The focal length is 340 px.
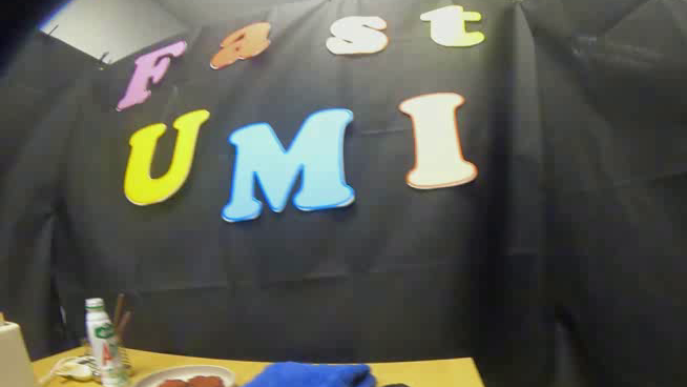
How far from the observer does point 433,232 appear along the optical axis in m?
0.64

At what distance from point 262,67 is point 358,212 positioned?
0.54m

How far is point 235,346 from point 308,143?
524 millimetres

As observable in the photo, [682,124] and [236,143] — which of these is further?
[236,143]

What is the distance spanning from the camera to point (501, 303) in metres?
0.59

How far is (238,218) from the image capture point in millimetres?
744

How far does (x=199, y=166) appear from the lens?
810mm

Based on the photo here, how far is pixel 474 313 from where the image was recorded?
1.949 ft

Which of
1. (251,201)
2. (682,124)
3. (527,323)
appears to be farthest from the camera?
(251,201)

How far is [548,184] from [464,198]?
17.6 centimetres

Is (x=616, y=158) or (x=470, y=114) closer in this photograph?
(x=616, y=158)

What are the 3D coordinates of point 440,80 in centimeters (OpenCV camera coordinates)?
(19.1, -29.7, 71.4)

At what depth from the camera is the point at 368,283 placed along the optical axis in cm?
64.2

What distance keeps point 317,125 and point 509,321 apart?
631mm

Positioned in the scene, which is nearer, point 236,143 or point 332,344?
point 332,344

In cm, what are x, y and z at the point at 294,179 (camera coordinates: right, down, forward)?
(-10.5, -3.8, 73.6)

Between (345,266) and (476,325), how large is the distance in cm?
29.5

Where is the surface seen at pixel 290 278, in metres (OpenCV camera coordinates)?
(-0.113, 0.189, 0.681)

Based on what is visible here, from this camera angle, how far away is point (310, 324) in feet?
2.12

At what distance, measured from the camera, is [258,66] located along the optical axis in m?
0.86

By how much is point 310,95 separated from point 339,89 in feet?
0.23

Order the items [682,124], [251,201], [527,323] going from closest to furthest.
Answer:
[682,124] → [527,323] → [251,201]

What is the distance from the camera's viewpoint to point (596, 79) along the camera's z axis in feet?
1.70
